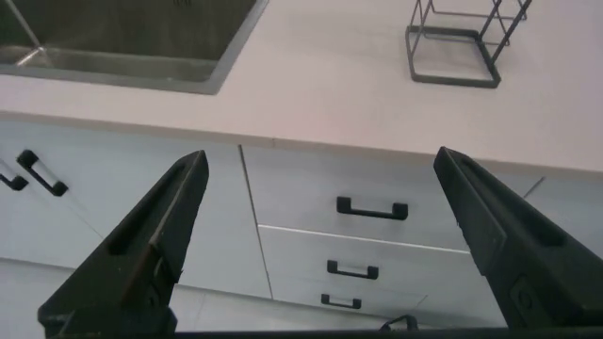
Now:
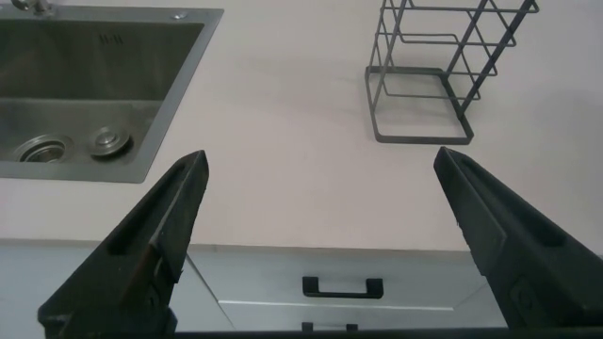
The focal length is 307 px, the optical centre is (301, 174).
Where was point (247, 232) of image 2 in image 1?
[301, 130]
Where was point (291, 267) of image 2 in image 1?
[331, 177]
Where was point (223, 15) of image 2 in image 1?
out of view
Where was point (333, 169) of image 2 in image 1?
[374, 94]
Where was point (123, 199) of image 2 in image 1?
[202, 101]
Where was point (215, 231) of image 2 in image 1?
[275, 127]
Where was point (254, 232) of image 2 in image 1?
[307, 130]
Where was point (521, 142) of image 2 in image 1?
[545, 90]
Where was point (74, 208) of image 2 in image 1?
[164, 104]
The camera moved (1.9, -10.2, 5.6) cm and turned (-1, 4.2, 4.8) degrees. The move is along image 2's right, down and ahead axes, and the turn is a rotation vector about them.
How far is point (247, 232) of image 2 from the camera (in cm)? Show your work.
In image 1: (301, 130)
Lens distortion: small
Without the rotation = (301, 130) rotated by (1, -4.2, -4.8) degrees = (275, 125)
Shift in y = 125 - 232 = -107 px
Pixels from centre = 125 - 174 = -49 px
Depth = (focal length * move down - pixels from centre * move ahead) / shift = (307 * (-10.2) - (-49) * 5.6) / (-107) = (-3131.4 - (-274.4)) / (-107) = -2857 / (-107) = 26.7 cm
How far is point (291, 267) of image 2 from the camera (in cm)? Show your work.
In image 1: (331, 177)
Lens distortion: small
Without the rotation = (331, 177) rotated by (1, -4.2, -4.8) degrees = (308, 170)
Shift in y = 170 - 267 = -97 px
Pixels from centre = 170 - 174 = -4 px
Depth = (focal length * move down - pixels from centre * move ahead) / shift = (307 * (-10.2) - (-4) * 5.6) / (-97) = (-3131.4 - (-22.4)) / (-97) = -3109 / (-97) = 32.1 cm
